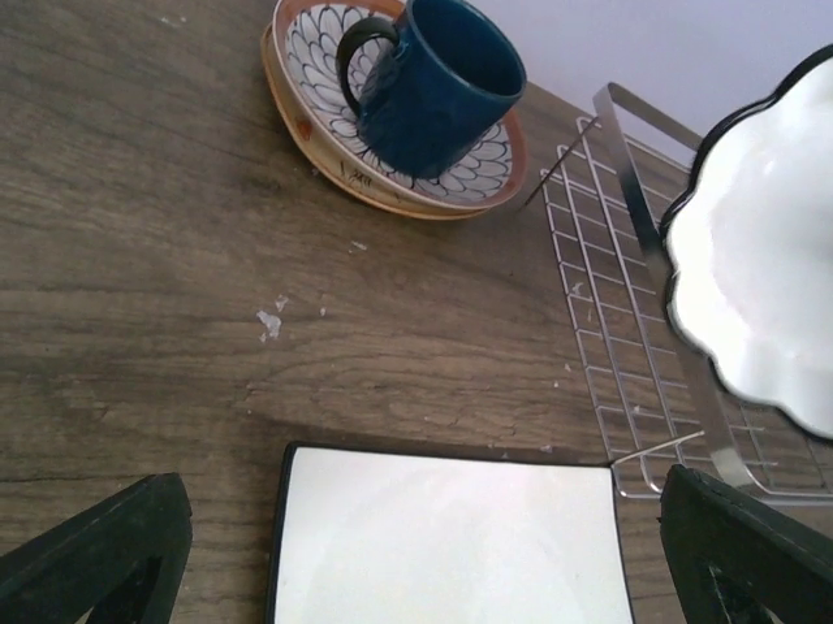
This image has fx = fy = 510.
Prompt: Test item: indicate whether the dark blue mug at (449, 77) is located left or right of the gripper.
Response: To reach the dark blue mug at (449, 77), the hand has to go right.

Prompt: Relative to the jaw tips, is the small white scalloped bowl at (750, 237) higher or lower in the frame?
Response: The small white scalloped bowl at (750, 237) is higher in the frame.

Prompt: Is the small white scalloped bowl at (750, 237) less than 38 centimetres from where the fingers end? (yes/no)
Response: Yes.

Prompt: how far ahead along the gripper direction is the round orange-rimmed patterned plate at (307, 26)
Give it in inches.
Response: In the pointing direction, the distance still to close between the jaws and the round orange-rimmed patterned plate at (307, 26) is 13.2 inches.

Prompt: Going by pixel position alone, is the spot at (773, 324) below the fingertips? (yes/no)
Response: No.

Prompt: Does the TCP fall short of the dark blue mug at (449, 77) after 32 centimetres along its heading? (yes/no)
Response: No.

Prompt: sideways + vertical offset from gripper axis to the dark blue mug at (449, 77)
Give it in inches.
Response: The sideways and vertical offset from the gripper's axis to the dark blue mug at (449, 77) is 0.6 inches right and 2.9 inches up.

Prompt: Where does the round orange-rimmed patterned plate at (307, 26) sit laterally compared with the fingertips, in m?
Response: The left-right offset of the round orange-rimmed patterned plate at (307, 26) with respect to the end effector is 0.081 metres left.

